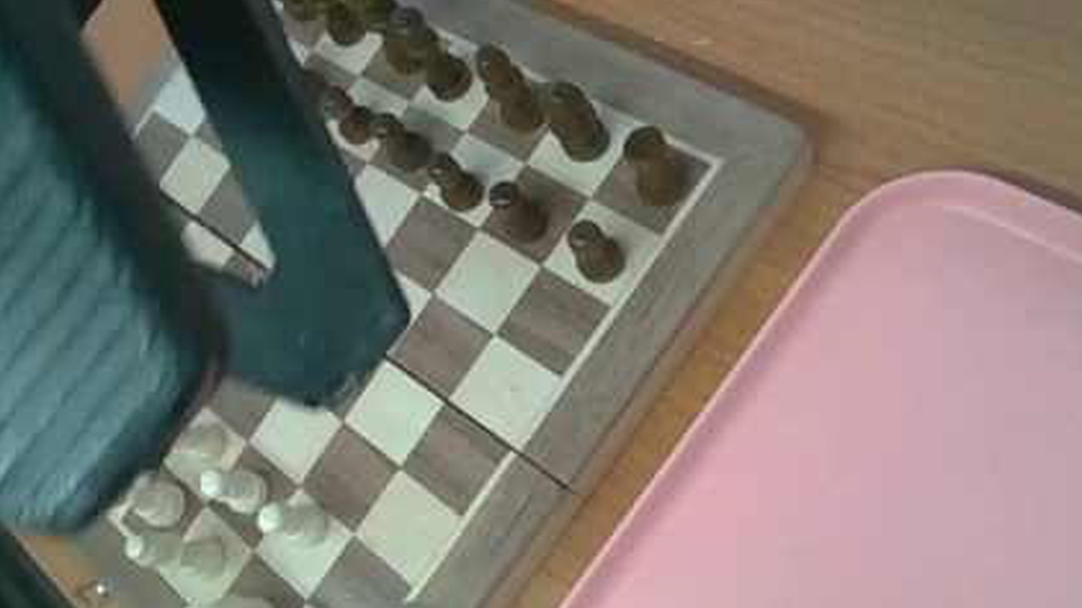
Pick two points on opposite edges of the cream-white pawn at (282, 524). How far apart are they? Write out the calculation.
Actual span ≈ 2.6 cm
Endpoints: (258, 524), (325, 524)
Span in the image = 325 - 258 = 67 px
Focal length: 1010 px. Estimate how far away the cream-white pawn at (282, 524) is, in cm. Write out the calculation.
Distance from the camera = focal length * actual span / span in the image = 1010 * 2.6 / 67 = 39.2 cm
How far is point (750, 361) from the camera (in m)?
0.332
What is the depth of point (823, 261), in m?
0.331
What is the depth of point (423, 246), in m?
0.384
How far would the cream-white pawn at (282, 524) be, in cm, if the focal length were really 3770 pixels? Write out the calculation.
Distance from the camera = focal length * actual span / span in the image = 3770 * 2.6 / 67 = 146.3 cm
